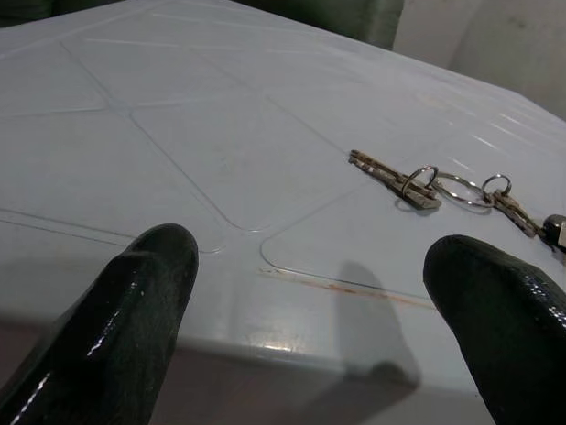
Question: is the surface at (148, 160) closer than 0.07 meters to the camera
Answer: no

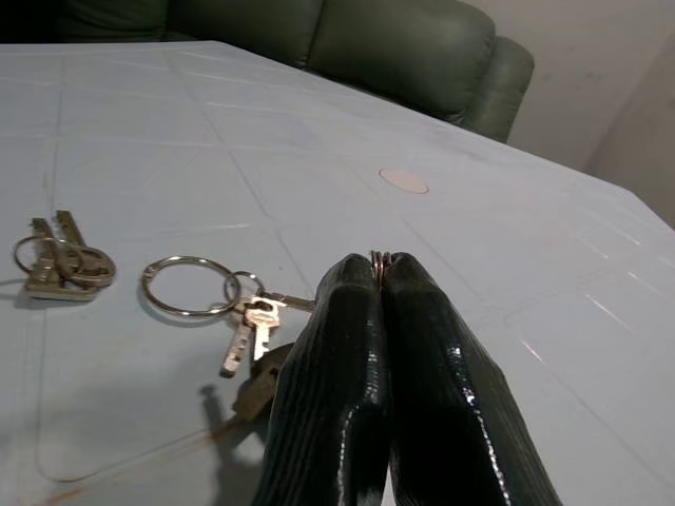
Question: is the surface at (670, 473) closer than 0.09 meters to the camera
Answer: no

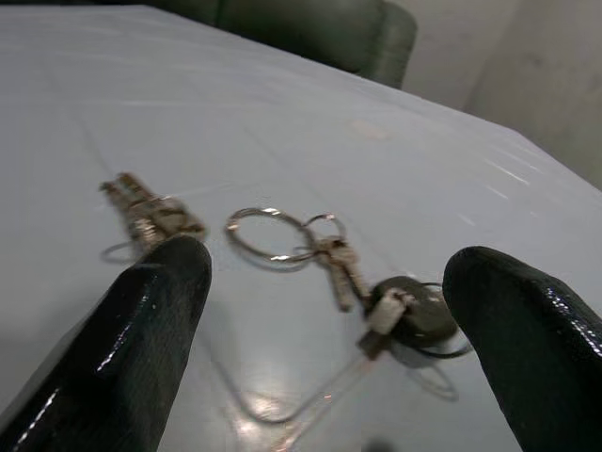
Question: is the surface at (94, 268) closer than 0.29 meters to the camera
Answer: yes

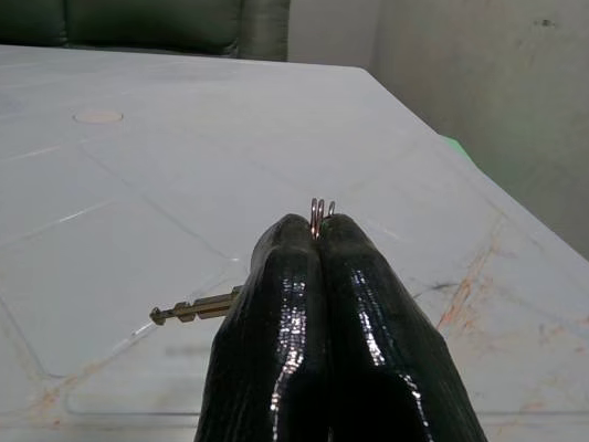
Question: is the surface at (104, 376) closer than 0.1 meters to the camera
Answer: no

